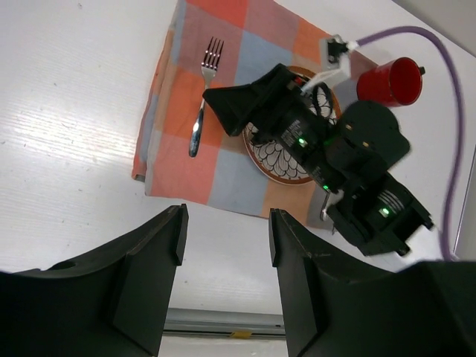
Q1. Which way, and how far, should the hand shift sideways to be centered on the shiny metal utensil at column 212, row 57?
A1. 39 millimetres left.

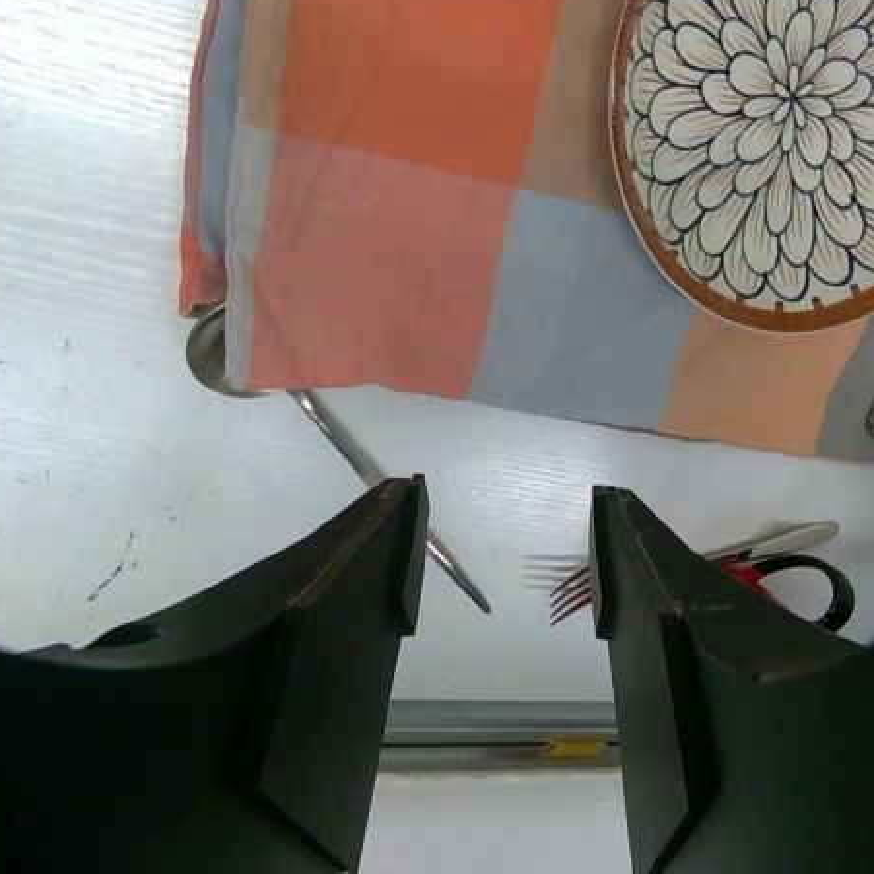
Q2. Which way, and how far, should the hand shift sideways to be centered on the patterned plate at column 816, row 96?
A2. 134 millimetres right.

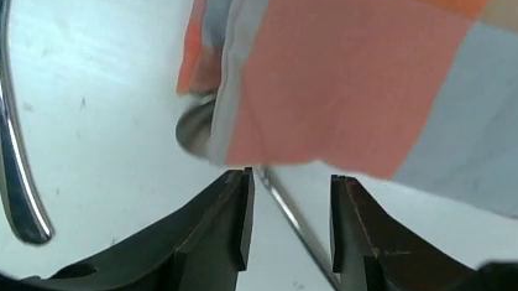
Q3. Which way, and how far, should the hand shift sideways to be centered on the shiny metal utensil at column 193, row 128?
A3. 49 millimetres left.

